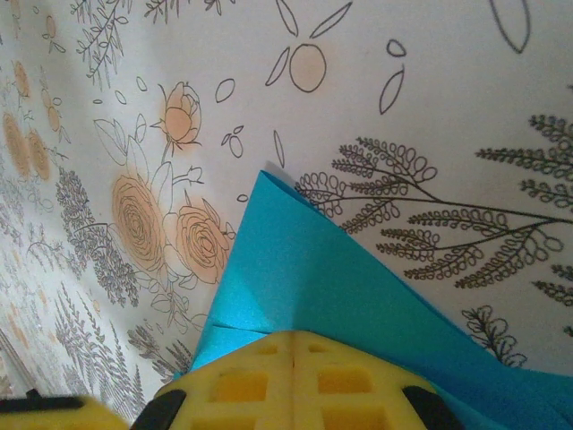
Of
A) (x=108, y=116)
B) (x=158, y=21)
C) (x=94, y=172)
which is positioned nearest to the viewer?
(x=158, y=21)

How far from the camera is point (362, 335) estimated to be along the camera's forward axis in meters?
0.077

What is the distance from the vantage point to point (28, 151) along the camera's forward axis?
0.206 metres

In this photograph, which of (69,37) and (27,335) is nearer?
(69,37)

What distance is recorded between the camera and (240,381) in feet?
0.235

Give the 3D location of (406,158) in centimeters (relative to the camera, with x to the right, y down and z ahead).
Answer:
(2.1, -1.0, 6.2)

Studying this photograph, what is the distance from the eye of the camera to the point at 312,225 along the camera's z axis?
7.9 cm

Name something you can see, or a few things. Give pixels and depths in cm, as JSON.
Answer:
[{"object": "folded paper", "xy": [313, 269], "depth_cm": 8.2}]

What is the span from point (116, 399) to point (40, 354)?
0.679 feet

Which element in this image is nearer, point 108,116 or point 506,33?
point 506,33

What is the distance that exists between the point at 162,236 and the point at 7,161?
19.6cm

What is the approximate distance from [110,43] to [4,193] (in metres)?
0.237

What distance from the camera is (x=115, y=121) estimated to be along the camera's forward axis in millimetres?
127

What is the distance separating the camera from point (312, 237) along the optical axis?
0.262 feet

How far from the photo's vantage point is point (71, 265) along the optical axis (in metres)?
0.209

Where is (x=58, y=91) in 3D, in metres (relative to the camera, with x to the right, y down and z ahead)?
(-0.103, -0.055, 0.154)

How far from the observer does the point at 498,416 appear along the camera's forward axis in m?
0.063

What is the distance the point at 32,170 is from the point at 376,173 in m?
0.225
